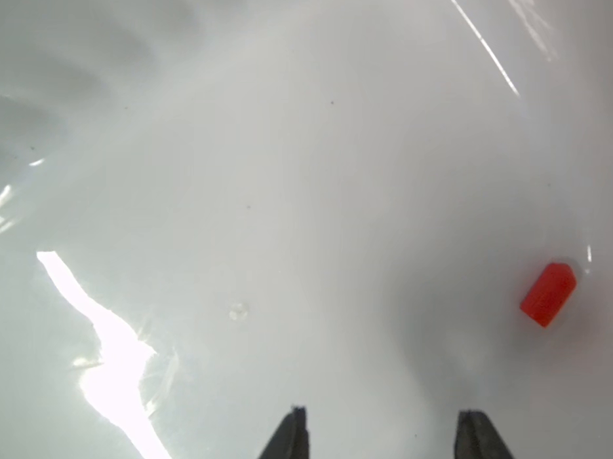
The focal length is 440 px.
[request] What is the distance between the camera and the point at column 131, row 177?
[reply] 140 millimetres
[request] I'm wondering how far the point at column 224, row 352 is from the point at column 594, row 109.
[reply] 143 millimetres
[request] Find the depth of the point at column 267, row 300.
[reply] 145 millimetres
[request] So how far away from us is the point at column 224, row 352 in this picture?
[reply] 146 millimetres
